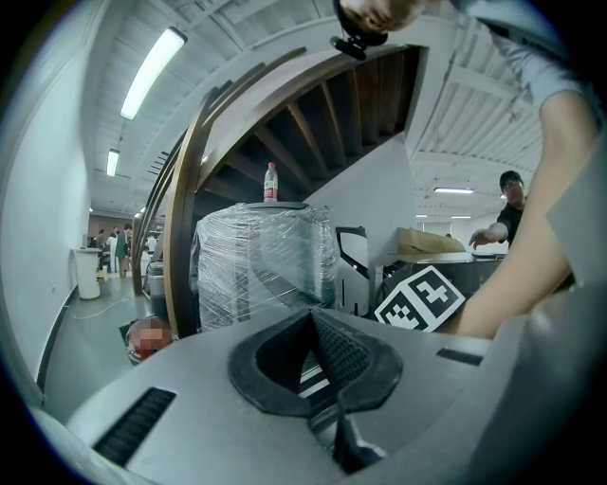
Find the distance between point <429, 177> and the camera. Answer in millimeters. About 2649 millimeters.
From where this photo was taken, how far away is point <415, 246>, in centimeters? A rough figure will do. Point <415, 246> sits about 94 centimeters away.
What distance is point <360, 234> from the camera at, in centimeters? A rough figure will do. It's roughly 129 centimeters from the lens.
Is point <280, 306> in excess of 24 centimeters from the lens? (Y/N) Y.
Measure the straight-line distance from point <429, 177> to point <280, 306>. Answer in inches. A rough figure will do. My estimate is 161 inches.
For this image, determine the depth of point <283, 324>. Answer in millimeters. Looks like 81 millimeters.
